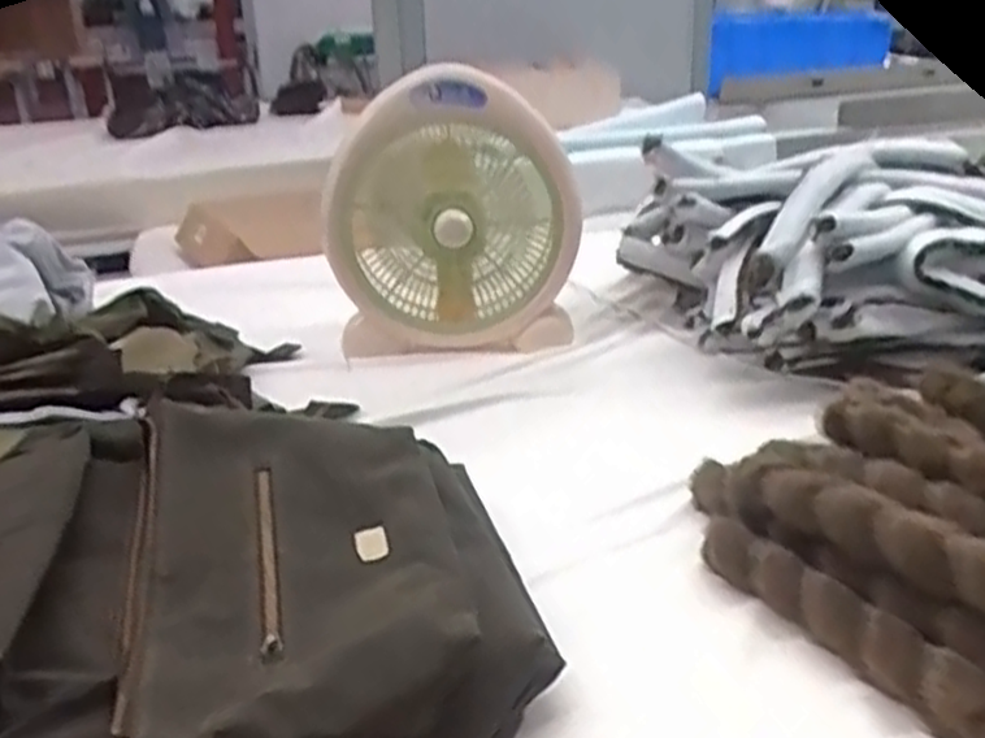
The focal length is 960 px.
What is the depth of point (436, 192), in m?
0.946
